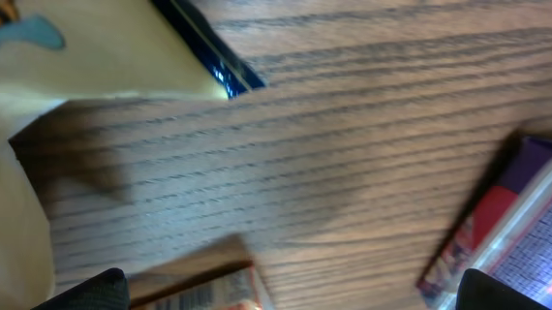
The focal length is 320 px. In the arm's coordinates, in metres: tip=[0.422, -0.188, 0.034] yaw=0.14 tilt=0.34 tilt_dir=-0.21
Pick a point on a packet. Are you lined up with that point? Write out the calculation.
Packet: pixel (523, 238)
Spot straight below the gripper: (253, 206)
Offset right in the image ≈ 0.124 m
Offset up in the image ≈ -0.026 m
Image right, in the arm's axes = (cos(yaw), sin(yaw)) = (cos(0.14), sin(0.14)) = (0.990, 0.140)
Image up, in the arm's axes = (-sin(yaw), cos(yaw)) = (-0.140, 0.990)
Move = offset right × image right + offset up × image up = 0.124 × (0.990, 0.140) + (-0.026) × (-0.140, 0.990) = (0.126, -0.008) m
Target = tip + move = (0.422, -0.188) + (0.126, -0.008) = (0.548, -0.196) m
Distance to move = √(0.126² + (-0.008)²) = 0.126 m
Lined up (within 0.02 m)? 0.126 ≥ 0.02, so no
